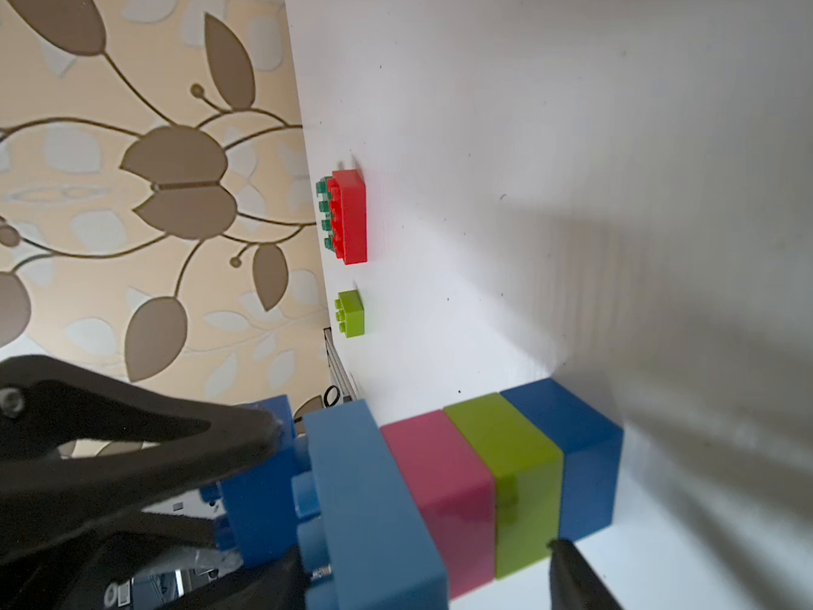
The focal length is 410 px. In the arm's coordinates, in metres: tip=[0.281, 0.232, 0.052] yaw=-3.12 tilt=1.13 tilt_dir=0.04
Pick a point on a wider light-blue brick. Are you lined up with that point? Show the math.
Wider light-blue brick: pixel (376, 546)
Going straight down, the gripper lands at: (593, 494)
Offset right in the image ~ 0.009 m, after correcting for the viewing angle (in raw pixels, the point is left of the landing spot)
Offset up in the image ~ 0.025 m, after correcting for the viewing angle (in raw pixels, the point is below the landing spot)
Image right, in the arm's axes = (cos(yaw), sin(yaw)) = (cos(-3.12), sin(-3.12)) = (-1.000, -0.022)
Image up, in the arm's axes = (-sin(yaw), cos(yaw)) = (0.022, -1.000)
Move = offset right * image right + offset up * image up = 0.009 * (-1.000, -0.022) + 0.025 * (0.022, -1.000) = (-0.008, -0.025) m
New position = tip + move = (0.281, 0.232) + (-0.008, -0.025) = (0.273, 0.207) m
Length of the move = sqrt((-0.008)**2 + (-0.025)**2) = 0.026 m
Lined up (within 0.02 m)? 0.026 >= 0.02, so no
